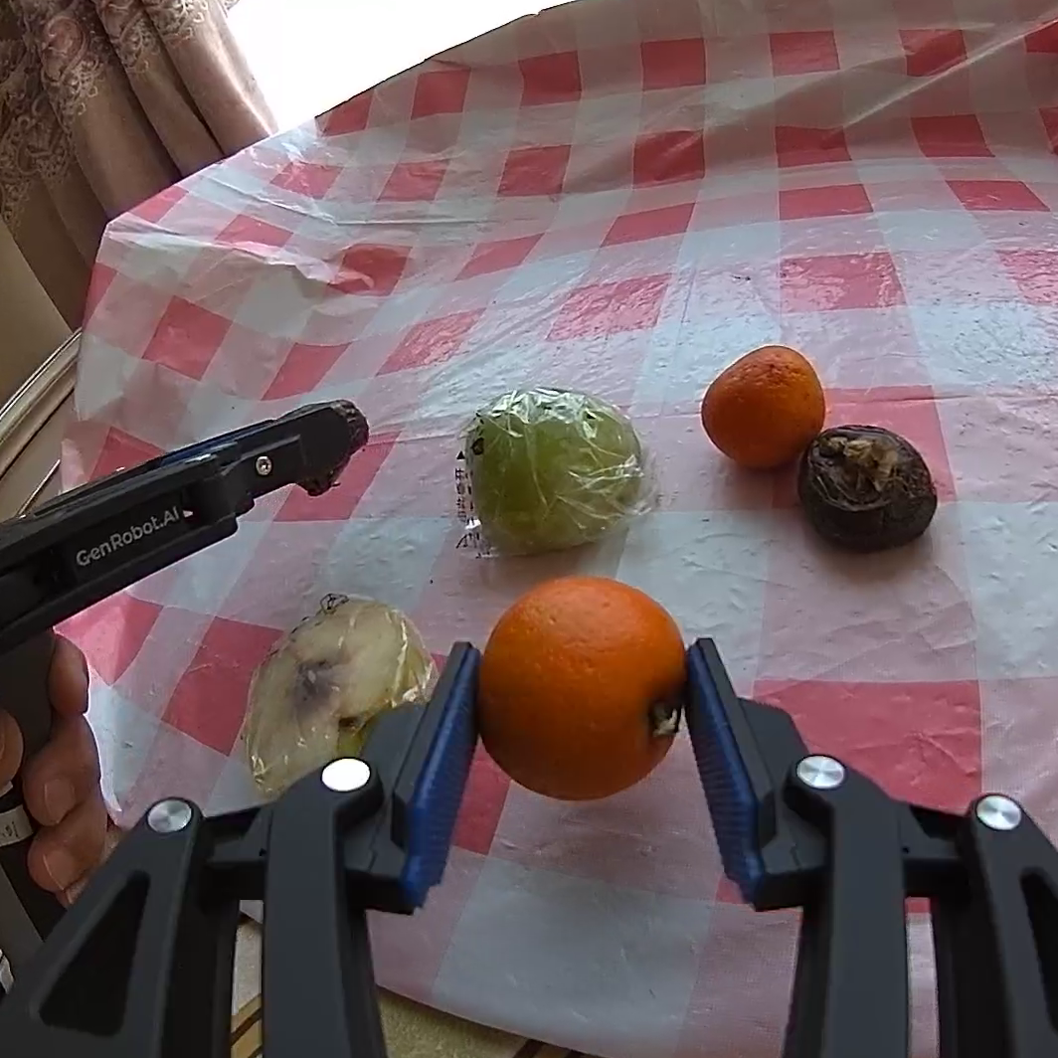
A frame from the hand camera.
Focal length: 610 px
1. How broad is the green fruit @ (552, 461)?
5.5 cm
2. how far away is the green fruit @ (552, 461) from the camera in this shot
18.1 cm
